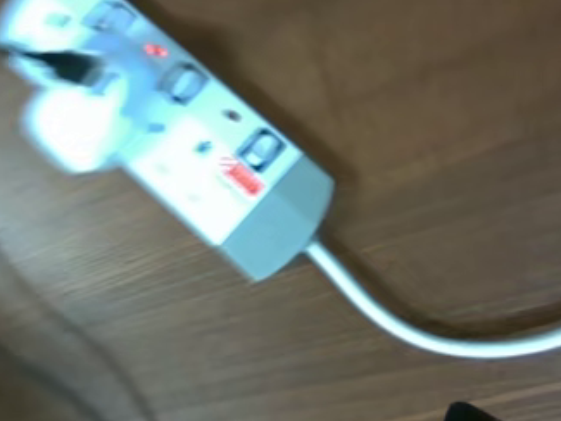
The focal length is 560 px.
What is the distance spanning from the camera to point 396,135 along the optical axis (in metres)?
0.312

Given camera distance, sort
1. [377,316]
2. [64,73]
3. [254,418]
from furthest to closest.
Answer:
[254,418], [377,316], [64,73]

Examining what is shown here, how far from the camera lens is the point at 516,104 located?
0.305m

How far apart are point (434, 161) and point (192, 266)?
143mm

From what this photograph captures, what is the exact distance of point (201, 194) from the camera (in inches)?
11.82

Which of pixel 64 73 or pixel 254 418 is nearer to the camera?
pixel 64 73

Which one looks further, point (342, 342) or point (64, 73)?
point (342, 342)

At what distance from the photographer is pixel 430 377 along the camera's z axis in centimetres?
31.7

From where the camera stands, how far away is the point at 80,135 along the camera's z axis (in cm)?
27.3

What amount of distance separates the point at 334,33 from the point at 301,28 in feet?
0.058

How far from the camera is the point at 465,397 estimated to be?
316mm

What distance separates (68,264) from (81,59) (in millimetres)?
138

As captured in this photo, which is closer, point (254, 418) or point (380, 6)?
point (380, 6)

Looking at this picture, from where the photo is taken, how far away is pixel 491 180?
309 mm

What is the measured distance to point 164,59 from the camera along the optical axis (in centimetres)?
30.0

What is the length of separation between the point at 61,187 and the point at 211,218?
0.352ft

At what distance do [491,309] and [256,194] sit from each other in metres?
0.134

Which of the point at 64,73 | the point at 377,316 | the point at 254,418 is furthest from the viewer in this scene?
the point at 254,418

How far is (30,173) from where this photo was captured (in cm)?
33.7

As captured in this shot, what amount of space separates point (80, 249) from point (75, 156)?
0.268ft

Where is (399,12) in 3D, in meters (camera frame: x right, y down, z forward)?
(0.059, -0.102, 0.308)

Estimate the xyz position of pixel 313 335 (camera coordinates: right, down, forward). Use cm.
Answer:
(1.7, 7.1, 32.3)

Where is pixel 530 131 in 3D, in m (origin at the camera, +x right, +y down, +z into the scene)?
(0.120, -0.038, 0.305)
